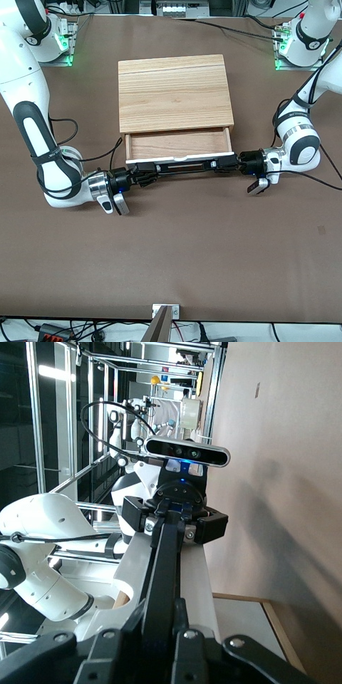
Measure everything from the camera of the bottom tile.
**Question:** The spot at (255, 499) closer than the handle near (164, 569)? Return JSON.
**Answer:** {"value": false}

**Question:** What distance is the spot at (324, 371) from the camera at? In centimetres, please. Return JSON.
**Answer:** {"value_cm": 29.8}

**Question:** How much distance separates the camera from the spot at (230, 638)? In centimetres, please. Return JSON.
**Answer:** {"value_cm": 11.4}

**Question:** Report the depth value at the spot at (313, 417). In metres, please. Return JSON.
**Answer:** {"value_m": 0.311}

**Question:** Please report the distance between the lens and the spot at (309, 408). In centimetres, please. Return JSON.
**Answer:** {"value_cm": 32.4}

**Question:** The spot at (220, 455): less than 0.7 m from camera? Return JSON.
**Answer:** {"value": true}

